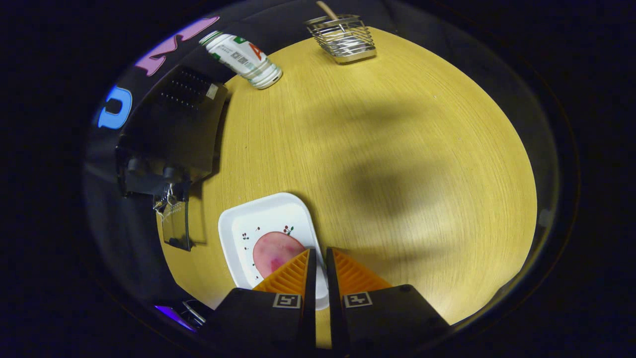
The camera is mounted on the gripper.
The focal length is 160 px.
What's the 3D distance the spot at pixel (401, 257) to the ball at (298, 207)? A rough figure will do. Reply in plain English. I can't find the ball in this picture.
Give the depth of the spot at pixel (279, 247) relative to the camera. A rough figure will do. Reply in plain English. It's roughly 17cm from the lens.
Can the camera see the white rectangular plate right now? yes
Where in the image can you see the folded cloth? I can't tell, because I don't see any folded cloth.
Locate the wooden table with one point. (397, 125)
please estimate depth for the spot at pixel (215, 134)
A rough figure will do. Reply in plain English. Close to 24cm.
